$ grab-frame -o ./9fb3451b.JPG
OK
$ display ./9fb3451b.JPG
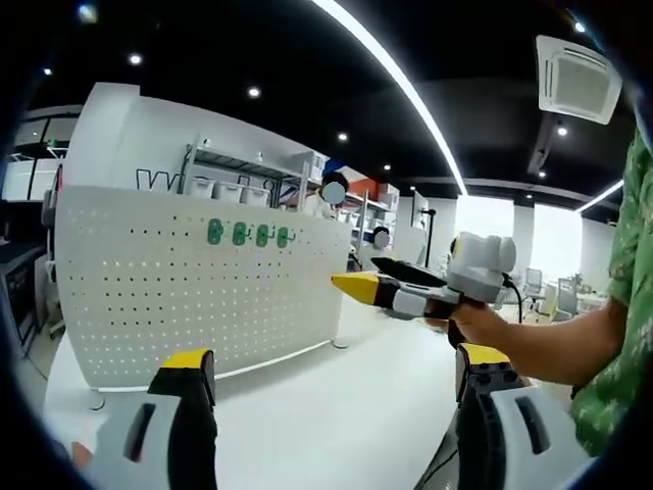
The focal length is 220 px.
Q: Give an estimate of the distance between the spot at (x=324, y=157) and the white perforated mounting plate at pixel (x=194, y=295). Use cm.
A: ~328.5 cm
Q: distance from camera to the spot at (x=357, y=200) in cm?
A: ~399.2 cm
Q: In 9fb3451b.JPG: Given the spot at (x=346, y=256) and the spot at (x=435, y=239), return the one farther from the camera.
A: the spot at (x=435, y=239)
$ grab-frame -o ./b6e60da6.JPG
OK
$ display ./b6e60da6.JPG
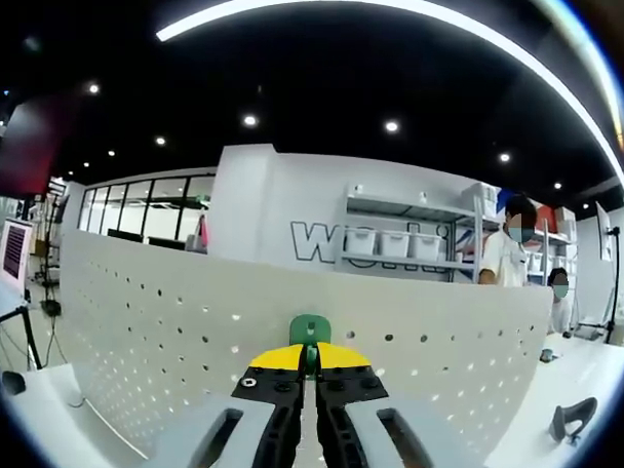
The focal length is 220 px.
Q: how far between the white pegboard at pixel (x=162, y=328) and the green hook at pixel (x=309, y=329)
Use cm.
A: ~13.0 cm
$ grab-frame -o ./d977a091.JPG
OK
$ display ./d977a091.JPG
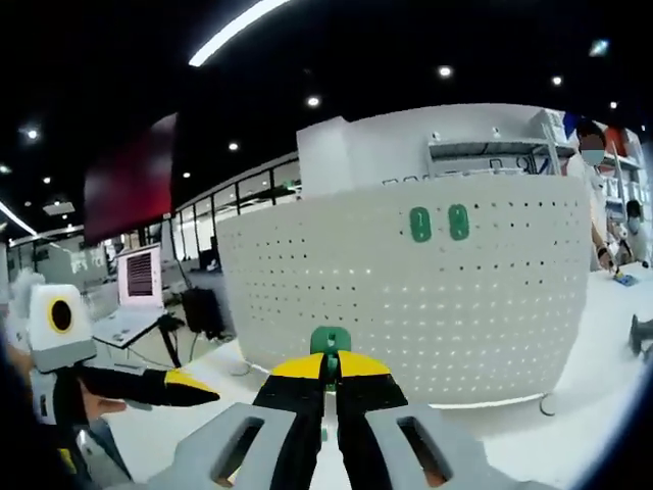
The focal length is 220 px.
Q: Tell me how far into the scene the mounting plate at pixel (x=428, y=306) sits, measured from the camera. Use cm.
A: ~26.8 cm
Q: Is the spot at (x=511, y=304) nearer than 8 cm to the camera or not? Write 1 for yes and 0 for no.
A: 0
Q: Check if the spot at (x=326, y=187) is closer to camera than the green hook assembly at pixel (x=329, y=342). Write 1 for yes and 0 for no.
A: 0
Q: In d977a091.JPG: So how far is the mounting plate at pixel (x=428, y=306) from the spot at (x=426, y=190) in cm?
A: ~15.4 cm
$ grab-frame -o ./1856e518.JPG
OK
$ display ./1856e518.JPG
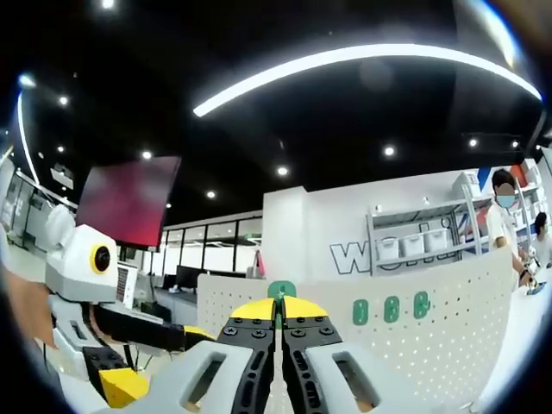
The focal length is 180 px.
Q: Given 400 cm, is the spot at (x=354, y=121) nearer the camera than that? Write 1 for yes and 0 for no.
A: 1
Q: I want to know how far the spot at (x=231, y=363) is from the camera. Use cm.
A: ~4.3 cm
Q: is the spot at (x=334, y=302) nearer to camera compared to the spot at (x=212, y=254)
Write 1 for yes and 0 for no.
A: 1
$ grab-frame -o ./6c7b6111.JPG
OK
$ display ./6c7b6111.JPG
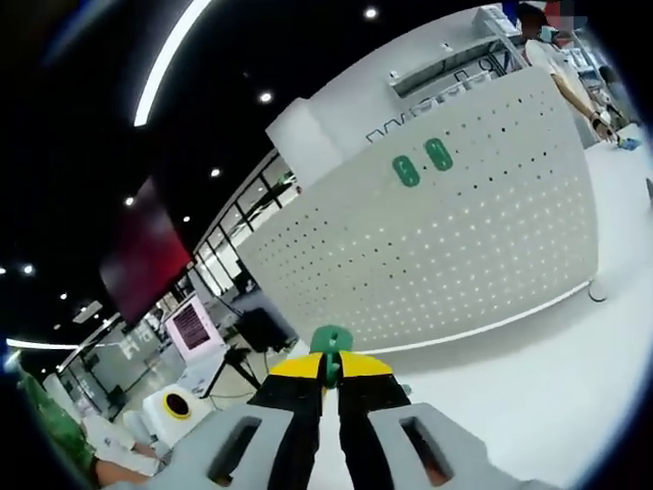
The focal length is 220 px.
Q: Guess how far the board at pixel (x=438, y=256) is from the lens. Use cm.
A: ~29.4 cm
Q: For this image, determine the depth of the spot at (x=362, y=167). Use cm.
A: ~28.4 cm
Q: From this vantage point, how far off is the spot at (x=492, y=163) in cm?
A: ~20.0 cm
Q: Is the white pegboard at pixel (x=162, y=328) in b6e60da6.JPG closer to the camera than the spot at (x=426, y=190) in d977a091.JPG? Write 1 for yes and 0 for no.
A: 1
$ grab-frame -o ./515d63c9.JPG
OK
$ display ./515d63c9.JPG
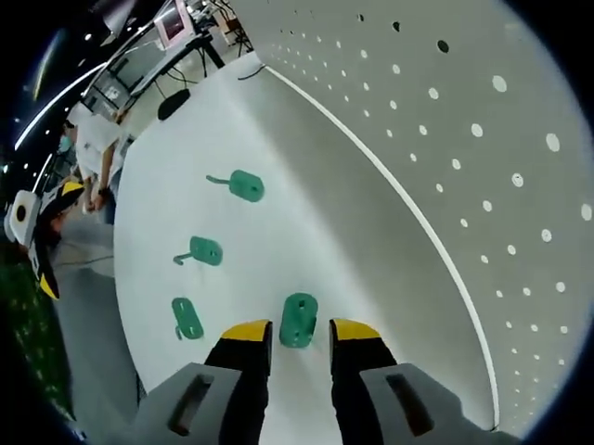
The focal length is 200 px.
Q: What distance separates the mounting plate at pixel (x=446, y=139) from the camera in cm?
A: ~6.7 cm
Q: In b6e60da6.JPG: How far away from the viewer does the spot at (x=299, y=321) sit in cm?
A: ~12.1 cm
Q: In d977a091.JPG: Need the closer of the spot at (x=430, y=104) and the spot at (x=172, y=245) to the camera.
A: the spot at (x=430, y=104)
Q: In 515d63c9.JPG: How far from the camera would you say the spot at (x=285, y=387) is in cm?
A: ~12.5 cm
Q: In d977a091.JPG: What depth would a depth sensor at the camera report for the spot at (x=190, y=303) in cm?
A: ~218.4 cm
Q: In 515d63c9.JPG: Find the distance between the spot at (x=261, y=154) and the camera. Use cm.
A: ~20.0 cm
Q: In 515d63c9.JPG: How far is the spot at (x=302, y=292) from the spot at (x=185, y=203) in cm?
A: ~17.7 cm
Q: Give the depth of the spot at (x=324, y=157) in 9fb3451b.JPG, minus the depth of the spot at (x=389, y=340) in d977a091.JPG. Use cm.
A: 291.9 cm
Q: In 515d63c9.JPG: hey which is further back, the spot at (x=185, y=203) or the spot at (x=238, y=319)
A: the spot at (x=185, y=203)
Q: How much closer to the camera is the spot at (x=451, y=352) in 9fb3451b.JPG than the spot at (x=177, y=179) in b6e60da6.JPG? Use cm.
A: 288.5 cm
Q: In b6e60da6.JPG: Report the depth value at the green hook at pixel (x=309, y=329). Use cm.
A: ~11.9 cm
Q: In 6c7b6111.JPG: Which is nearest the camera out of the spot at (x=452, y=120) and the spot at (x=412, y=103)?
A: the spot at (x=452, y=120)
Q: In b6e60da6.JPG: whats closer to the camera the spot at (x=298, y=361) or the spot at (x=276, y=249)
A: the spot at (x=298, y=361)
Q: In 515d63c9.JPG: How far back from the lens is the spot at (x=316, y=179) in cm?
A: ~17.2 cm
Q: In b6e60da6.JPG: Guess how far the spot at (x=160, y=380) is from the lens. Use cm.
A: ~13.3 cm
